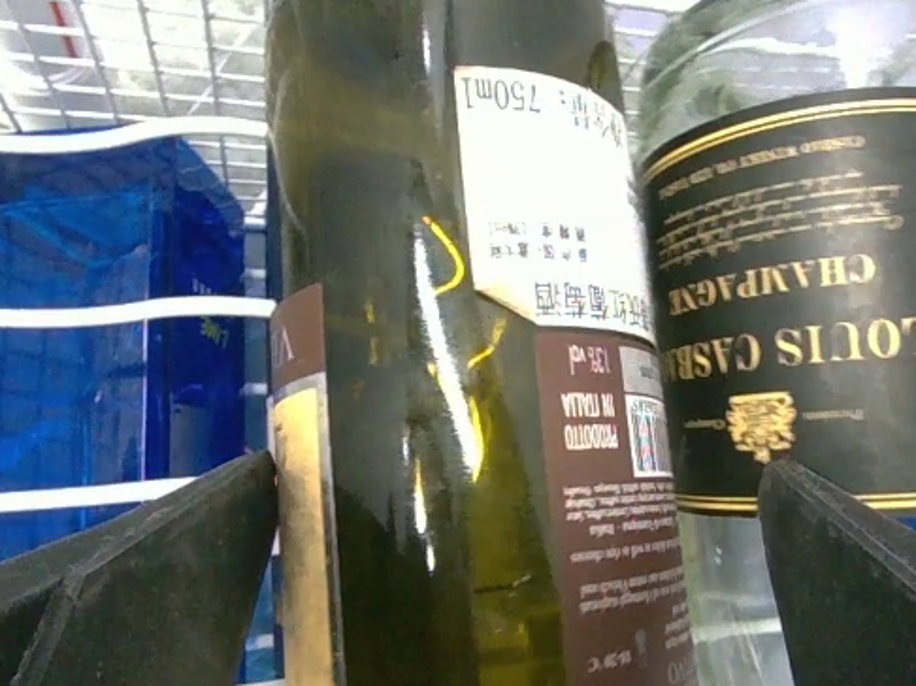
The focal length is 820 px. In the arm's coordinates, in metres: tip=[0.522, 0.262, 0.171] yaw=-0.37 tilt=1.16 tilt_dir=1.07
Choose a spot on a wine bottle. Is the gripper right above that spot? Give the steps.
Wine bottle: at (434, 400)
Where the gripper would land: (516, 477)
Gap right in the image ≈ -0.019 m
Gap up in the image ≈ 0.008 m
Image right, in the arm's axes = (cos(yaw), sin(yaw)) = (cos(-0.37), sin(-0.37)) = (0.932, -0.362)
Image up, in the arm's axes = (-sin(yaw), cos(yaw)) = (0.362, 0.932)
Move = gap right × image right + gap up × image up = -0.019 × (0.932, -0.362) + 0.008 × (0.362, 0.932) = (-0.015, 0.014) m
New position = tip + move = (0.522, 0.262) + (-0.015, 0.014) = (0.507, 0.276) m
Distance to move = √((-0.015)² + 0.014²) = 0.021 m
Lined up (within 0.02 m)? 0.021 ≥ 0.02, so no
